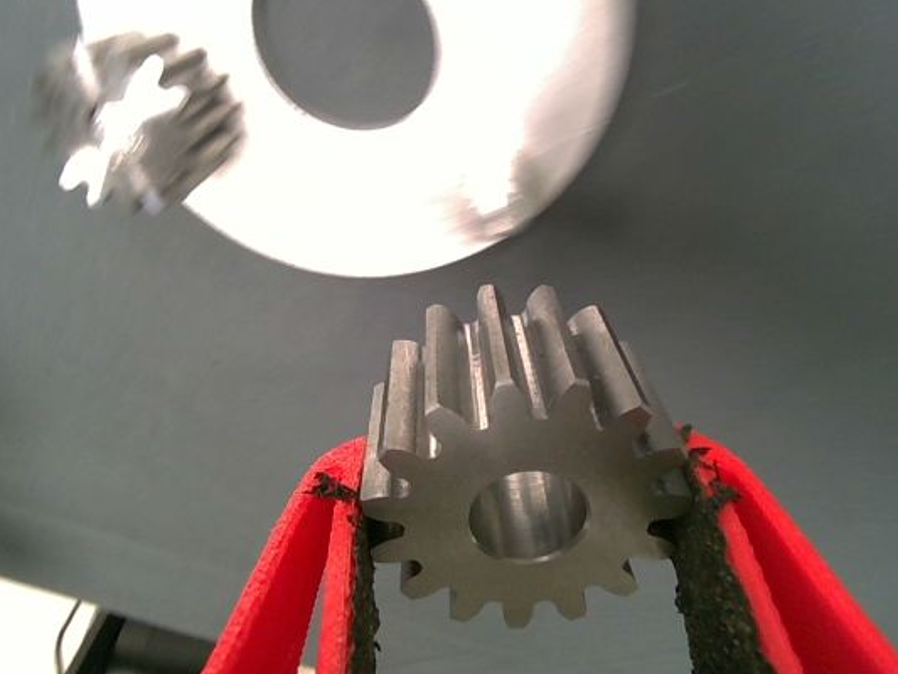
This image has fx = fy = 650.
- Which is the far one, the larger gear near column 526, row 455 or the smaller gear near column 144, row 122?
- the smaller gear
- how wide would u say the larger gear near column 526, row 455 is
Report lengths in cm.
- around 3.9 cm
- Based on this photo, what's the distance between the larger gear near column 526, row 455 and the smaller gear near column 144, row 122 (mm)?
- around 122 mm
